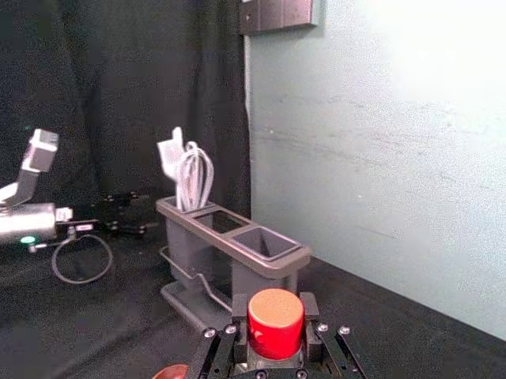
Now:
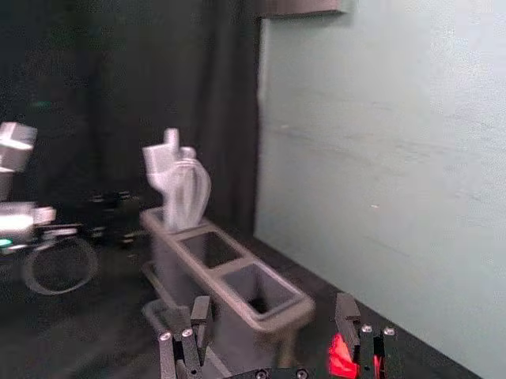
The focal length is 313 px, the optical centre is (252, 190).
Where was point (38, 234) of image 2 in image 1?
[58, 232]
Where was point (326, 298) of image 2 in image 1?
[323, 272]
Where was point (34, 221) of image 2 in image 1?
[55, 219]
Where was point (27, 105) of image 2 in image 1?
[32, 124]
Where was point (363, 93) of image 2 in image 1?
[340, 94]
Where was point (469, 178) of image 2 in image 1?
[439, 160]
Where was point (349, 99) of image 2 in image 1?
[328, 100]
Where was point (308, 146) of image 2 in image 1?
[295, 147]
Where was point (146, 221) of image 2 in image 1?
[160, 208]
